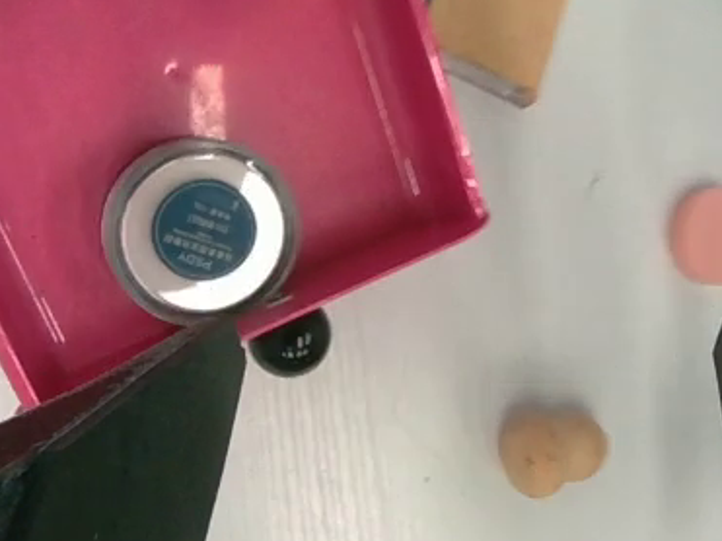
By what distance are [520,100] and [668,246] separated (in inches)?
4.67

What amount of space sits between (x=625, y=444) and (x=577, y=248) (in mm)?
108

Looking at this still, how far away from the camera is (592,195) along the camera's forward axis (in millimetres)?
429

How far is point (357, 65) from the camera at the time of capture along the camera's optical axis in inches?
12.79

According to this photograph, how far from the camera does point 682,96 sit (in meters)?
0.446

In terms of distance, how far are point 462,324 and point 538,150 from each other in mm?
97

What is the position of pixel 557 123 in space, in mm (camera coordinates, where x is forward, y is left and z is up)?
(422, -102, 76)

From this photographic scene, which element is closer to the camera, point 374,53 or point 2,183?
point 2,183

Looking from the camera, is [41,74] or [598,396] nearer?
[41,74]

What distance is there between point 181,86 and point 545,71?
7.81 inches

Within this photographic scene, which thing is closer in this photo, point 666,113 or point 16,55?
point 16,55

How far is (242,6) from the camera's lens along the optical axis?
30.7 centimetres

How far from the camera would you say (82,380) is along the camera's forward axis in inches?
12.37

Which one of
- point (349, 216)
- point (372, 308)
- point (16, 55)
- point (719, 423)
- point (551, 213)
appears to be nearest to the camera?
point (16, 55)

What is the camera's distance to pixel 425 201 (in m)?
0.342

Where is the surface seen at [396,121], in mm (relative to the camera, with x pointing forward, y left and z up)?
(332, -15, 59)

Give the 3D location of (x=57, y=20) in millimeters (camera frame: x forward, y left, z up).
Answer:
(289, 98, 82)

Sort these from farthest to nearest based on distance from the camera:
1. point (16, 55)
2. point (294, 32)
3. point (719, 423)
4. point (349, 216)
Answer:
point (719, 423) > point (349, 216) > point (294, 32) > point (16, 55)

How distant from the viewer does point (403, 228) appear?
1.120 ft

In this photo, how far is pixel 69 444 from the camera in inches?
3.75

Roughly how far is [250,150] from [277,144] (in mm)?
21

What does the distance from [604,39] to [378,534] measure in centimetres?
27.5

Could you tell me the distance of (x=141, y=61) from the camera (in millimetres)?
300
